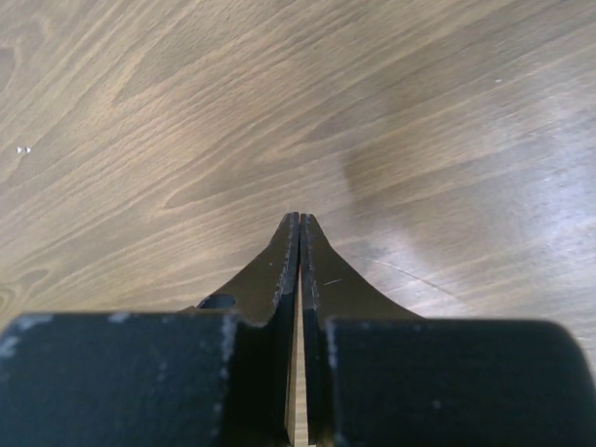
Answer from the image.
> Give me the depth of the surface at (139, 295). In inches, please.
roughly 11.1 inches
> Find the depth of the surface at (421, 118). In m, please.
roughly 0.183 meters
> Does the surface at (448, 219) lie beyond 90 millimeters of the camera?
yes
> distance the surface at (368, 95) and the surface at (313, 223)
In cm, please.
roughly 8.8 centimeters
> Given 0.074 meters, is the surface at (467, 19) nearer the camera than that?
no
